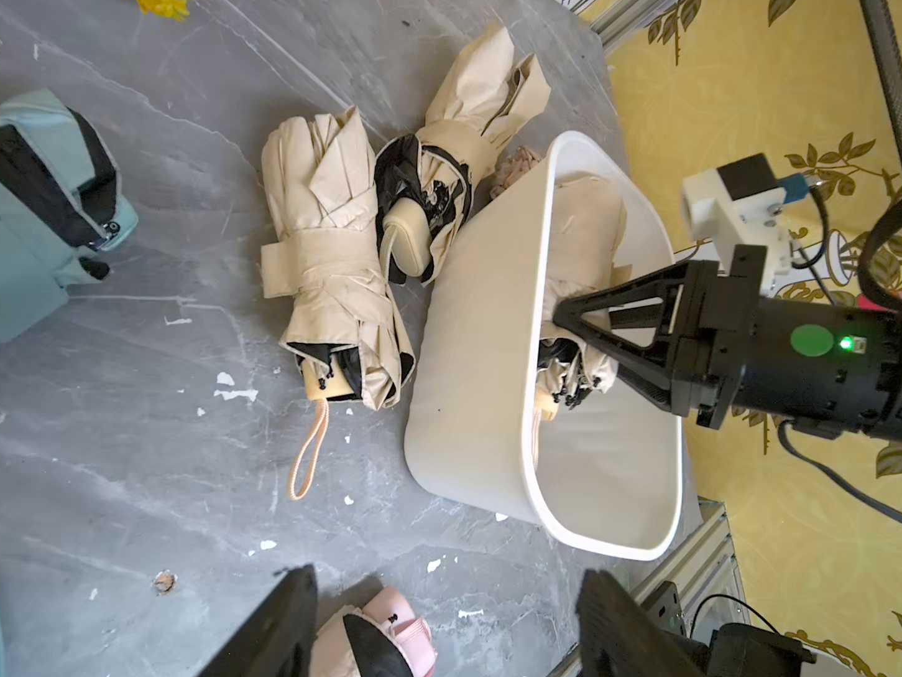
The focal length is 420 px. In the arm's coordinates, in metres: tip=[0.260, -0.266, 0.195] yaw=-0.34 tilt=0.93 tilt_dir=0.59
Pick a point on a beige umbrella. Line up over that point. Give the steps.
Beige umbrella: at (345, 335)
Spot straight below the gripper: (238, 513)
Gap right in the image ≈ 0.034 m
Gap up in the image ≈ 0.093 m
Image right, in the arm's axes = (cos(yaw), sin(yaw)) = (cos(-0.34), sin(-0.34)) = (0.943, -0.333)
Image up, in the arm's axes = (-sin(yaw), cos(yaw)) = (0.333, 0.943)
Move = gap right * image right + gap up * image up = 0.034 * (0.943, -0.333) + 0.093 * (0.333, 0.943) = (0.063, 0.076) m
New position = tip + move = (0.260, -0.266) + (0.063, 0.076) = (0.323, -0.190) m
Length of the move = sqrt(0.063^2 + 0.076^2) = 0.099 m
Lined up to begin with (within 0.02 m)? 0.099 >= 0.02, so no
